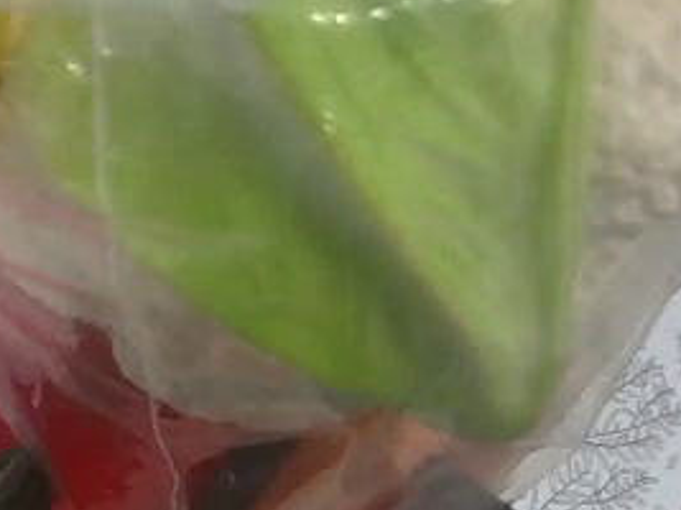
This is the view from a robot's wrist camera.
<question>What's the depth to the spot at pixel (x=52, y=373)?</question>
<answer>11.7 cm.</answer>
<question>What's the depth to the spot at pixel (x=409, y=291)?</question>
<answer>8.3 cm.</answer>
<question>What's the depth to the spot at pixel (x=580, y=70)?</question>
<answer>8.4 cm.</answer>
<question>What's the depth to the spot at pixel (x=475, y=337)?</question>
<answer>8.5 cm.</answer>
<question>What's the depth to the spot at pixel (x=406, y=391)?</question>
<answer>8.7 cm.</answer>
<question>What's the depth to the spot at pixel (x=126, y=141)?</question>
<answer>8.1 cm.</answer>
